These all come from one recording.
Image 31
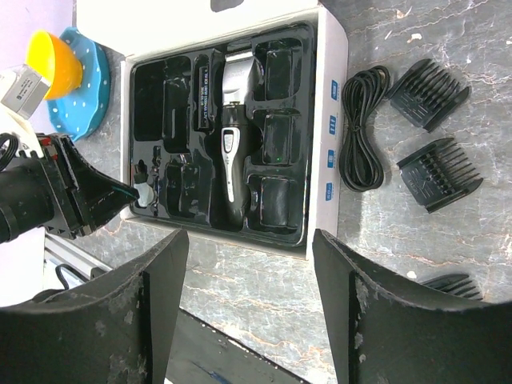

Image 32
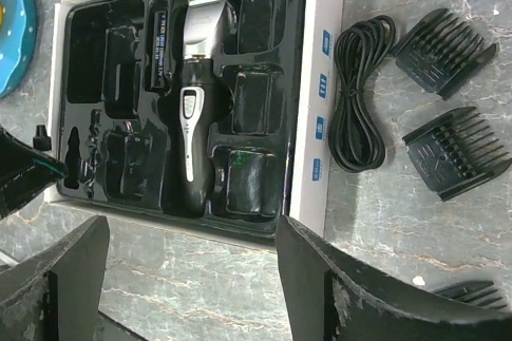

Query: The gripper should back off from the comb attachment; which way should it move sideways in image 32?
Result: left
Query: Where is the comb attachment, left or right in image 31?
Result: right
